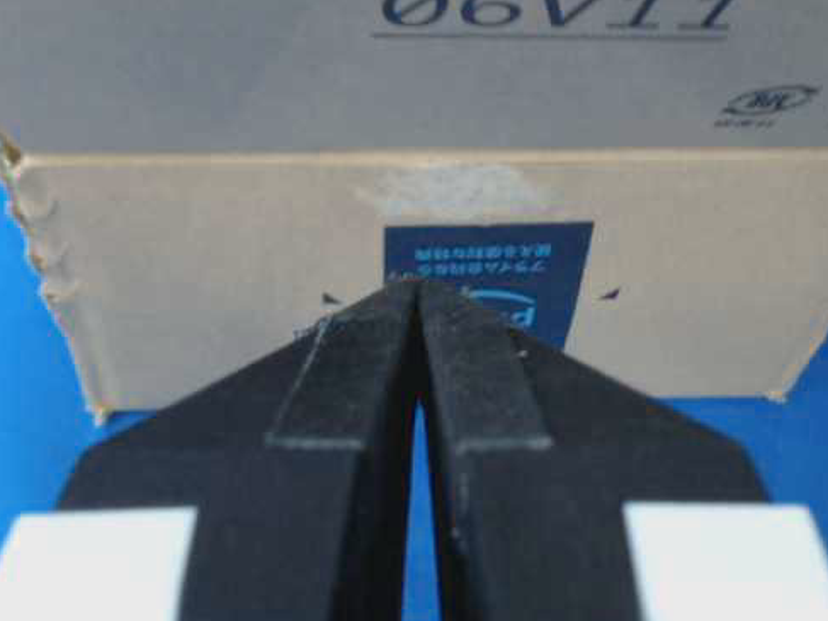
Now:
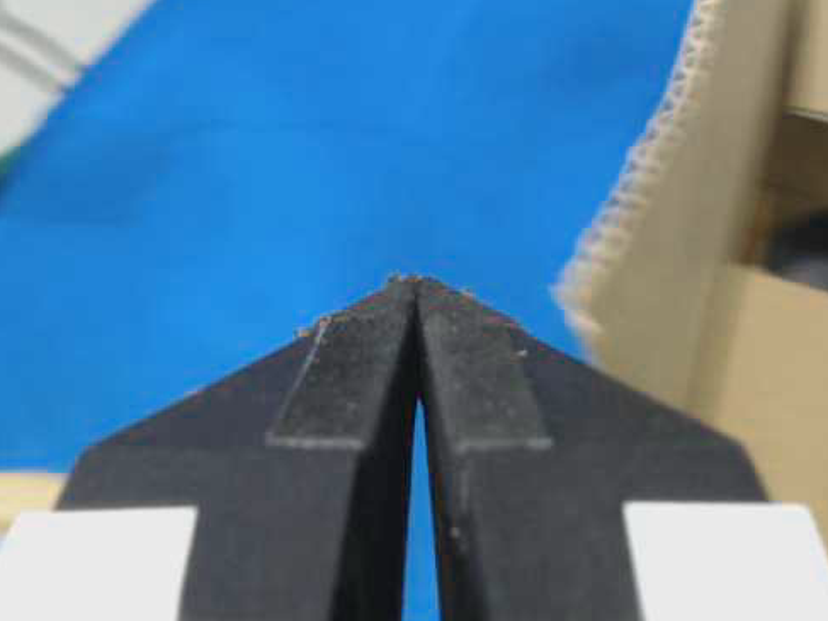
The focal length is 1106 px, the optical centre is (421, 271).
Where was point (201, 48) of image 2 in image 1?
out of view
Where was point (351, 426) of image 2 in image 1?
on the gripper
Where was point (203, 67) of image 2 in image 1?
out of view
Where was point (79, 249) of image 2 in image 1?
out of view
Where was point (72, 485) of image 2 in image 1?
on the gripper
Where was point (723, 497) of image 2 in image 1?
on the gripper
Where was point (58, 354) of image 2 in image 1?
out of view
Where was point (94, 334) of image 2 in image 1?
out of view
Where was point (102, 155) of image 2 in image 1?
out of view
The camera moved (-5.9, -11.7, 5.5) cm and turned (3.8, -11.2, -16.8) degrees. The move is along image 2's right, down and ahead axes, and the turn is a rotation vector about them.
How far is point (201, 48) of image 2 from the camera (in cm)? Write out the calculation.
Match in image 1: out of view, so can't triangulate
Depth by eye ≈ 45.2 cm
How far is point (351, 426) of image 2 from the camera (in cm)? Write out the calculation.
Match in image 1: it moves with the camera, so can't triangulate
Depth by eye ≈ 10.0 cm
